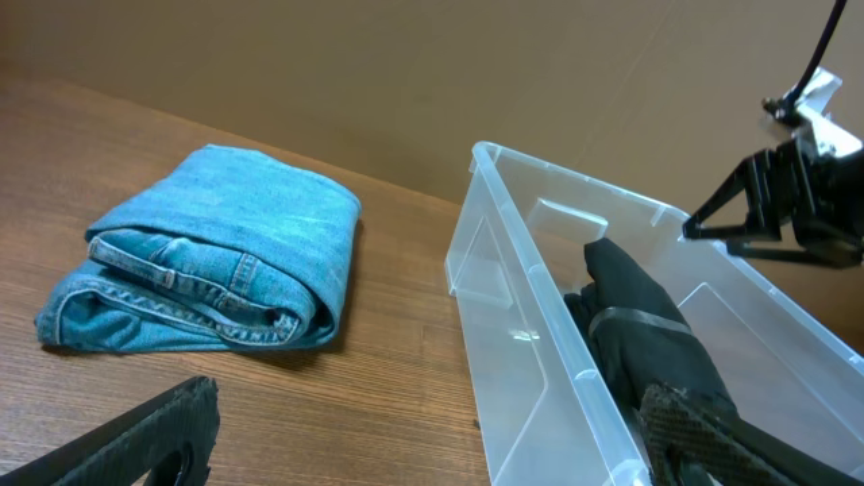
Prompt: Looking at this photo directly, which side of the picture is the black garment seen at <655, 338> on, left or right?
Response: right

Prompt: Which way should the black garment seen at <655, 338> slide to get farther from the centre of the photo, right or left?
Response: right

